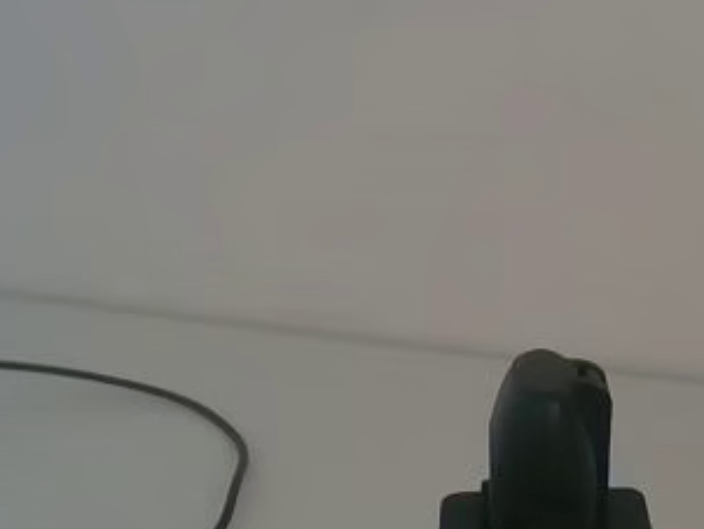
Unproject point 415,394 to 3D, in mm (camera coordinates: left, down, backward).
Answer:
(-36, 74, -520)

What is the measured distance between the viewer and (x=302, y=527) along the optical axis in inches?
16.14

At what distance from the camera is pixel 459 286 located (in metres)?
0.607

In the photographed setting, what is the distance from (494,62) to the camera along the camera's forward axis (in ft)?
1.785

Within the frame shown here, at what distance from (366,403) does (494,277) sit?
136 mm

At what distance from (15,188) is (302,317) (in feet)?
0.762

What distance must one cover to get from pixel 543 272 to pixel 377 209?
11.5 cm

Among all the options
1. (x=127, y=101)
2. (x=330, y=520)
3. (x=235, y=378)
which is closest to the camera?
(x=330, y=520)

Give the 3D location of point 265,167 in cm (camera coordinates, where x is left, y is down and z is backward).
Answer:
(5.4, -6.2, -63.1)

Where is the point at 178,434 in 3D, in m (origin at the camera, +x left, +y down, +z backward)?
(0.090, 0.091, -0.505)

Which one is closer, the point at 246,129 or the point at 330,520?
the point at 330,520

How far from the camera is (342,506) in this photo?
0.422 meters

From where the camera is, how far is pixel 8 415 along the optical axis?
540 mm

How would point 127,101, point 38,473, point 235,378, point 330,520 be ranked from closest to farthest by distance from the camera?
1. point 330,520
2. point 38,473
3. point 235,378
4. point 127,101

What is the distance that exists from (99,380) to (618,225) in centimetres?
32.3

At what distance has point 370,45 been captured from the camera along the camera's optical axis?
572 millimetres

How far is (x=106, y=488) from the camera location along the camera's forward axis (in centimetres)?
46.4

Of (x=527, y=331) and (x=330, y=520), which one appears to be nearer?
(x=330, y=520)

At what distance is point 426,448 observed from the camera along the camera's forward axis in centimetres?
46.4

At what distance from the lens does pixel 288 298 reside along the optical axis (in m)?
0.661

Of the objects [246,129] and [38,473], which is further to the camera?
[246,129]

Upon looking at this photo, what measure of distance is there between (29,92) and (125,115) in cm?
7.4

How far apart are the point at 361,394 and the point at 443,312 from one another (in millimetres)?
115
